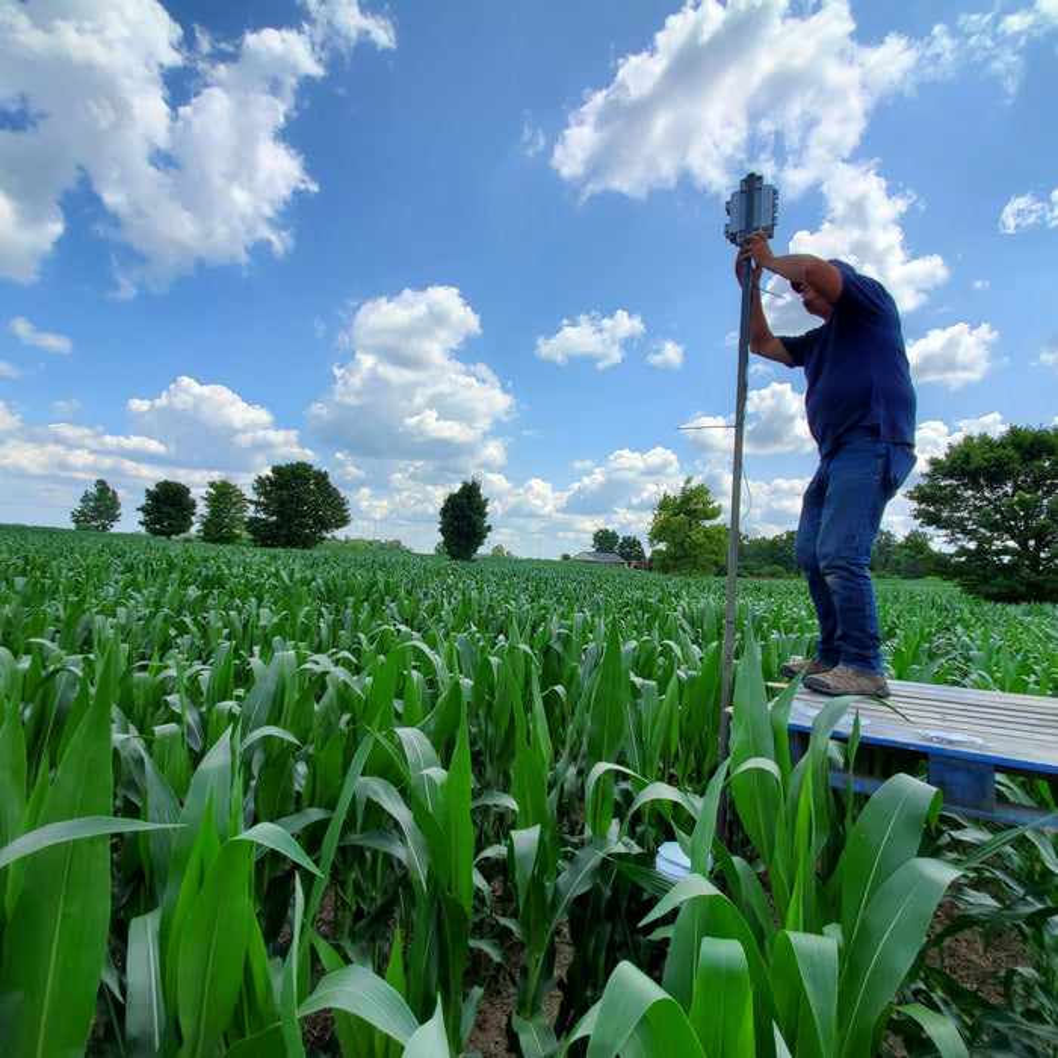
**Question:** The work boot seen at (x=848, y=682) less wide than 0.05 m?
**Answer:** No.

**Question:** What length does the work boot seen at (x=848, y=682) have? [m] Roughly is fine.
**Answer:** 0.3 m.

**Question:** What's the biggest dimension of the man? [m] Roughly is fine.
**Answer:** 1.7 m.

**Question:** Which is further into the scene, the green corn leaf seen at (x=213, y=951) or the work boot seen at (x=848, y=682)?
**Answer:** The work boot.

